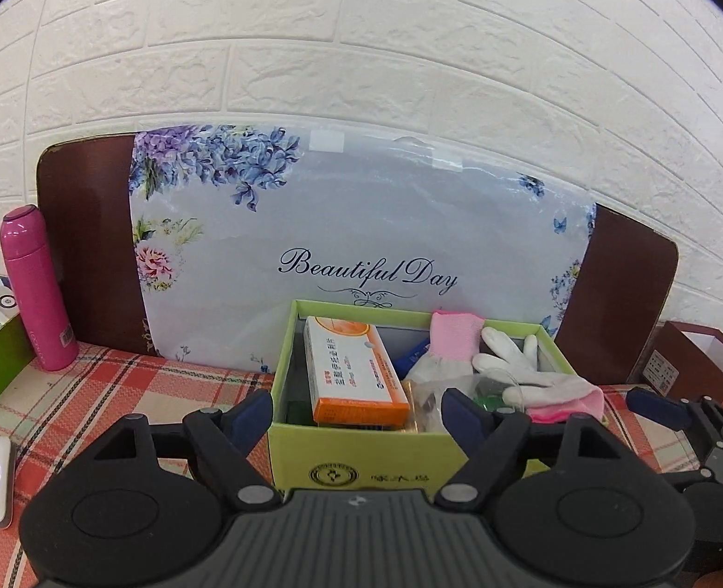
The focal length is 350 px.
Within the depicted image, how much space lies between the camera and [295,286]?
33.1 centimetres

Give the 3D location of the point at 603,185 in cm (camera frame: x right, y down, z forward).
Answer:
(28.7, -13.3, 32.1)

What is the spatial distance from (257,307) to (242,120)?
18.6 cm

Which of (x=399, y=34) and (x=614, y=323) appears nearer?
(x=399, y=34)

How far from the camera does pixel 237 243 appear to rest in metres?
0.31

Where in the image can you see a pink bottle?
(34, 288)

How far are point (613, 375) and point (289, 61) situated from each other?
59.1 centimetres

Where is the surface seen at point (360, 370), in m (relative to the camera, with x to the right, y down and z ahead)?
(-0.001, 0.058, 0.258)

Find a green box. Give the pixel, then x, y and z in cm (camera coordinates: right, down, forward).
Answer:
[347,460], at (-0.9, 11.4, 21.8)

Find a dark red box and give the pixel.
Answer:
[686, 362]

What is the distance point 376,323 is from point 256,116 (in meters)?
0.24

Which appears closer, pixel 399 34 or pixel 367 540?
pixel 367 540

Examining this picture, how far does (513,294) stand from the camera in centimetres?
34.8

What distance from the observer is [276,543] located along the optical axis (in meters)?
0.04

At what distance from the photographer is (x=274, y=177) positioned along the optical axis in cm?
28.3

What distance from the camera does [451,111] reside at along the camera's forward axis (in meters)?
0.29

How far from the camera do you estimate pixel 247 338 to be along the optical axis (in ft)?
1.17

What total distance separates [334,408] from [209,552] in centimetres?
18.1

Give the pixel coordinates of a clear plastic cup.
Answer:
(497,382)

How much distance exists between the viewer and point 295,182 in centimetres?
28.7

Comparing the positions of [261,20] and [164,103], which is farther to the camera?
[164,103]
